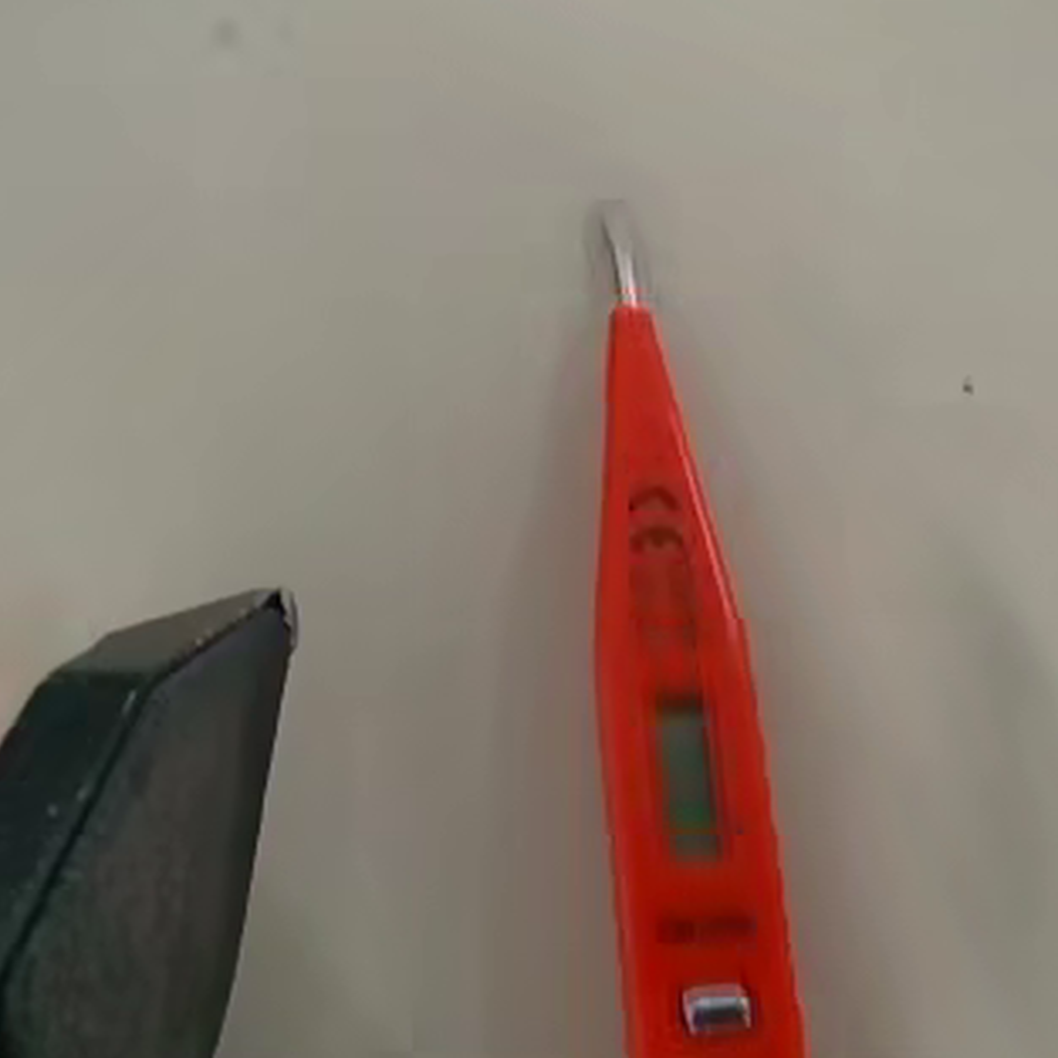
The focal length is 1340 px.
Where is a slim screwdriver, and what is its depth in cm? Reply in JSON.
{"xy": [687, 823], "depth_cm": 12.4}
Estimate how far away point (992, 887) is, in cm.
12.6
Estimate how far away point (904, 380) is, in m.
0.15
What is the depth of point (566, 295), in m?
0.15
